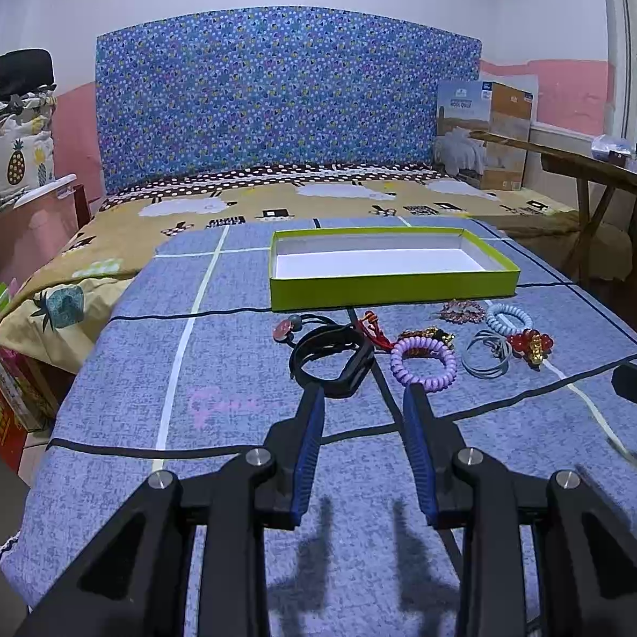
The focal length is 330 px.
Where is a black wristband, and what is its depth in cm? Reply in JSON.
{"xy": [329, 340], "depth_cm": 26.5}
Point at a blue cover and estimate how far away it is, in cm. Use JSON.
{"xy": [365, 565], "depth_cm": 12.4}
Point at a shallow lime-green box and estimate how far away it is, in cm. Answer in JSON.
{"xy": [335, 267], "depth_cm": 40.8}
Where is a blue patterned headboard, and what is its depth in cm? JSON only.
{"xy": [263, 85], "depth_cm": 119.1}
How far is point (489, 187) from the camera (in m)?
1.365
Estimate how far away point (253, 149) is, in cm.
133.6
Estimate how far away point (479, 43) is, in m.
1.340
